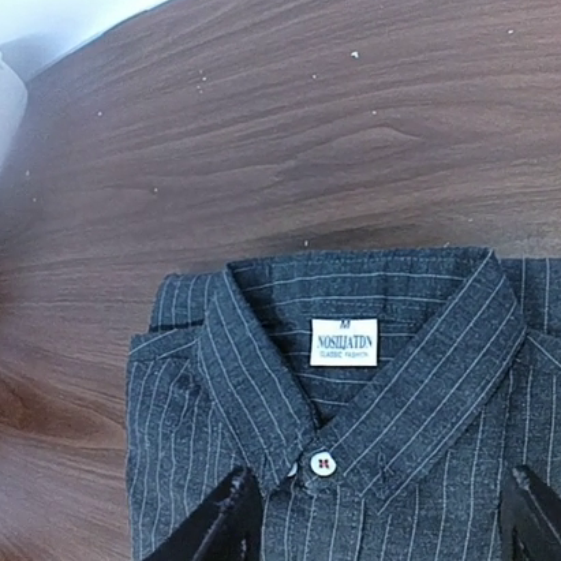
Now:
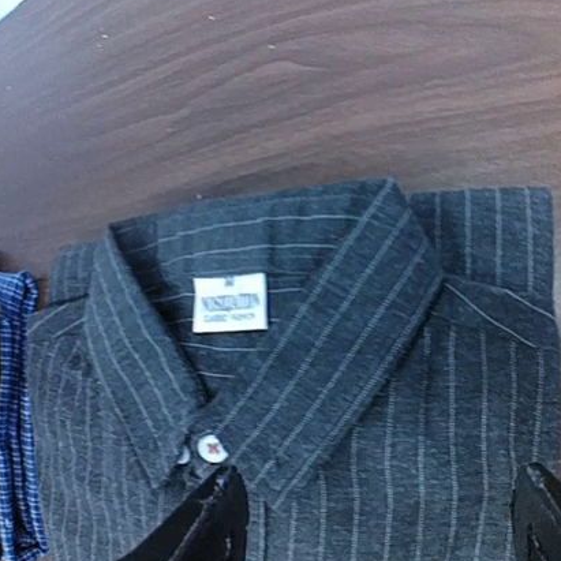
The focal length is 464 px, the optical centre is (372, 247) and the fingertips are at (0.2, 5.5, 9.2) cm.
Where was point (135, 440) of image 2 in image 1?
[247, 454]
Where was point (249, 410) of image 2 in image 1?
[361, 432]
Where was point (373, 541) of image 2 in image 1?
[454, 544]
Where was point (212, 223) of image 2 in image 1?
[329, 272]
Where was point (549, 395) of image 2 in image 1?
out of view
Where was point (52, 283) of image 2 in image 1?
[158, 308]
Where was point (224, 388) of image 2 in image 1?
[340, 413]
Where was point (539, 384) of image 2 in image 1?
out of view
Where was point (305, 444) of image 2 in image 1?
[408, 461]
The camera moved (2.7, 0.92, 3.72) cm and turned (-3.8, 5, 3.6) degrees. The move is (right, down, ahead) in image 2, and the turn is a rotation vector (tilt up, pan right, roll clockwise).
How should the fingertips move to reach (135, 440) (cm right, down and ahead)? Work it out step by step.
Same point in image 1: (247, 454)
Lens distortion: too large to triangulate
Depth by eye ≈ 16.5 cm
Right of the camera ≈ -9.9 cm
Down from the camera ≈ 8.1 cm
Offset = (right, down, depth) - fingertips = (-9.9, 8.1, 16.5) - (0.2, 5.5, 9.2) = (-10.1, 2.6, 7.3) cm
Between the fingers? no
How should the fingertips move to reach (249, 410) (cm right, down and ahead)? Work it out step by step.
Same point in image 1: (361, 432)
Lens distortion: too large to triangulate
Depth by eye ≈ 15.3 cm
Right of the camera ≈ -4.4 cm
Down from the camera ≈ 5.8 cm
Offset = (right, down, depth) - fingertips = (-4.4, 5.8, 15.3) - (0.2, 5.5, 9.2) = (-4.6, 0.3, 6.1) cm
Between the fingers? no
